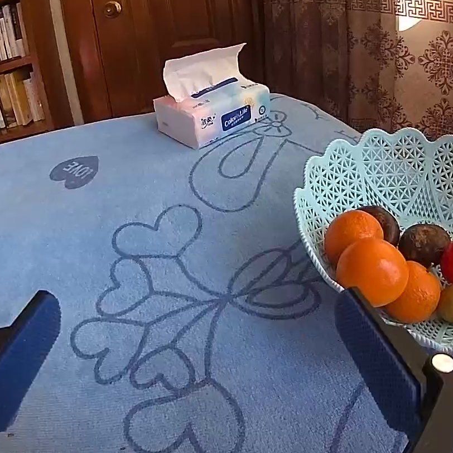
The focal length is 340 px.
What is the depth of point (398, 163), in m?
0.268
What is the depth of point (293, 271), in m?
0.229
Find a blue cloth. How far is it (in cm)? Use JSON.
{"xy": [145, 172], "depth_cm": 36.3}
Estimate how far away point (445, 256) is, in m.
0.176
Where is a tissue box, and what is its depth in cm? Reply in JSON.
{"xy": [212, 116], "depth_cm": 39.0}
